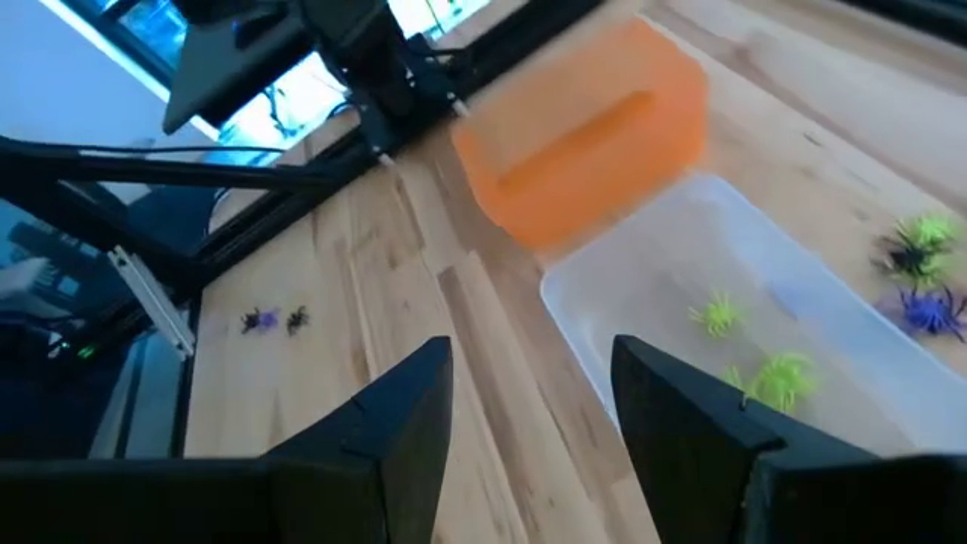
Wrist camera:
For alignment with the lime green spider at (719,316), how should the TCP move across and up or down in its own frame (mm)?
Move the gripper 133mm right and 79mm down.

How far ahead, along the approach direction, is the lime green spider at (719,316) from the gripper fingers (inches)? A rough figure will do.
Roughly 7in.

